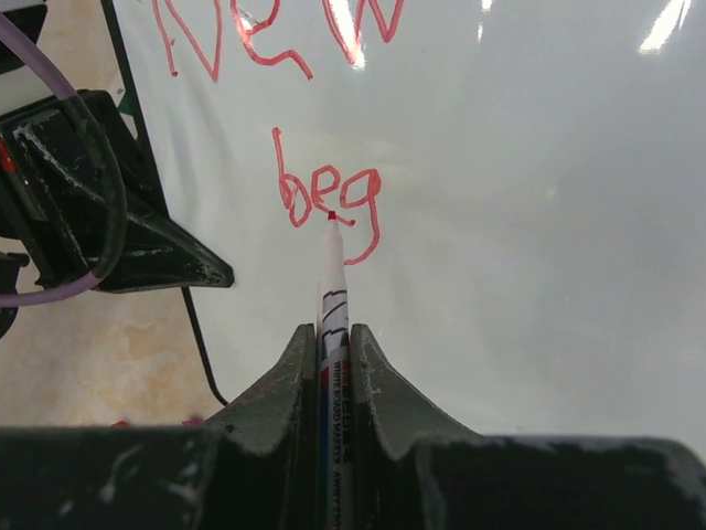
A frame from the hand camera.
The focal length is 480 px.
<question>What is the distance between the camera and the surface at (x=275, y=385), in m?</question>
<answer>approximately 0.091 meters</answer>
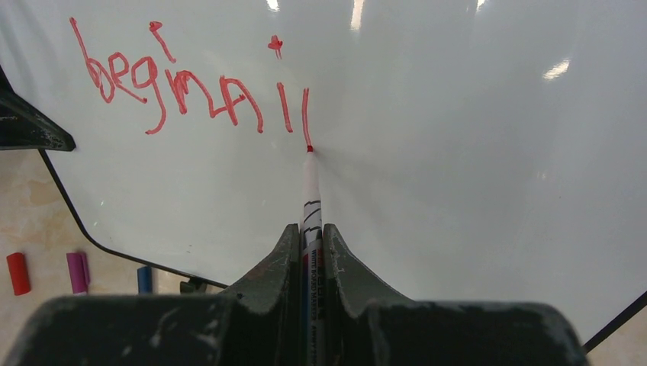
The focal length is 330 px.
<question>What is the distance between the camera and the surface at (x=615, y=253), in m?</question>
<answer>approximately 0.169 meters</answer>
